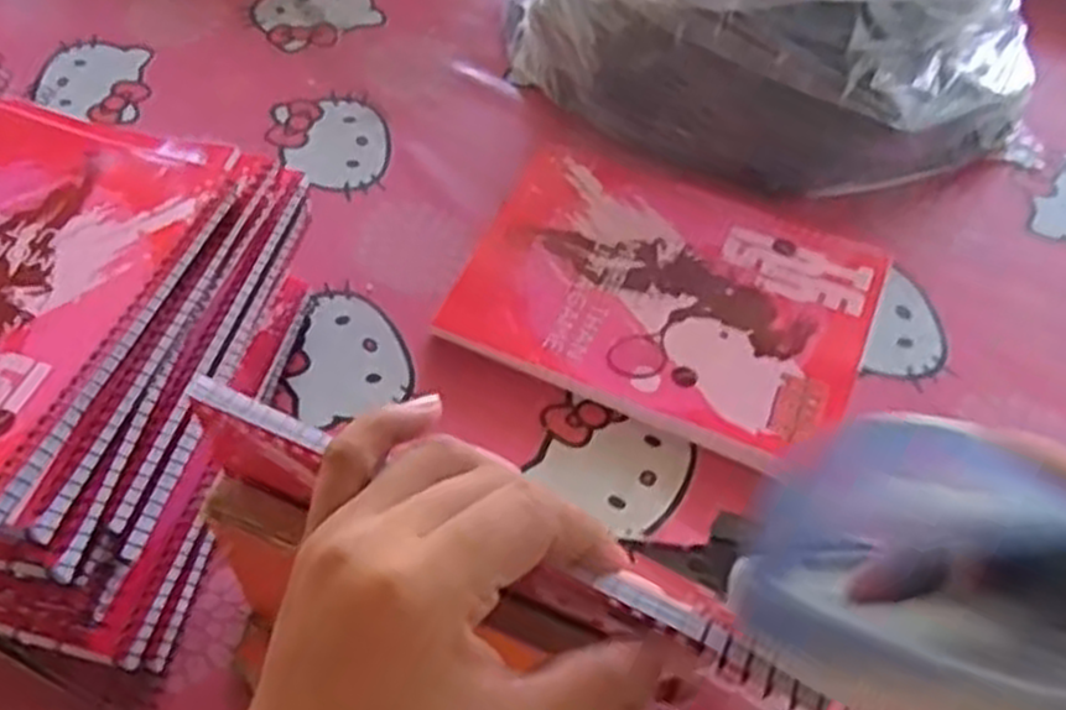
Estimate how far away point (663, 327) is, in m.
0.49
